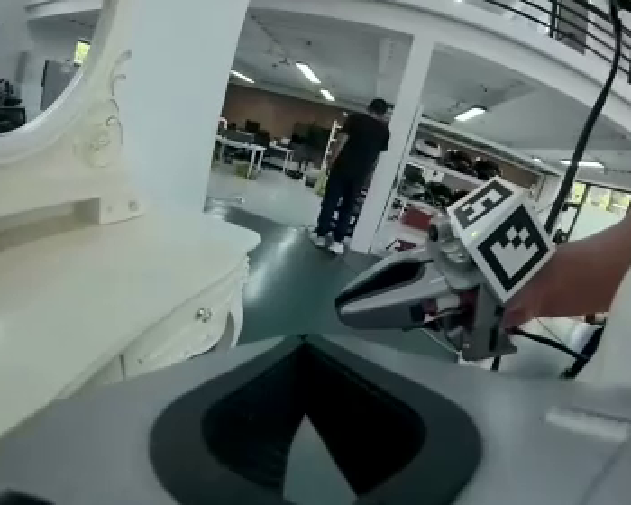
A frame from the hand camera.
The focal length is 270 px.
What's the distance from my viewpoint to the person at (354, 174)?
2.650 m

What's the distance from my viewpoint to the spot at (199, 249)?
0.602 m

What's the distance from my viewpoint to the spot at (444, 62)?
2.890 m

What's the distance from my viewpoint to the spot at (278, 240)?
2.739 m

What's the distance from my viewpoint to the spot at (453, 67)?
2.970 m

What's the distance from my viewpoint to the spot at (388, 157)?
2.701 m

